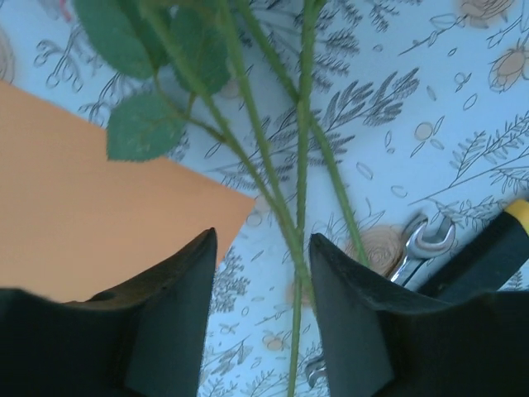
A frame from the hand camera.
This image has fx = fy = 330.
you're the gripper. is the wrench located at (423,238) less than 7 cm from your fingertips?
No

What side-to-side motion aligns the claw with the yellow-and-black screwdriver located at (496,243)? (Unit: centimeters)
13.5 cm to the right, more or less.

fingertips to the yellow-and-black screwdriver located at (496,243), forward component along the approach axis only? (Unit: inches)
About 0.7 in.

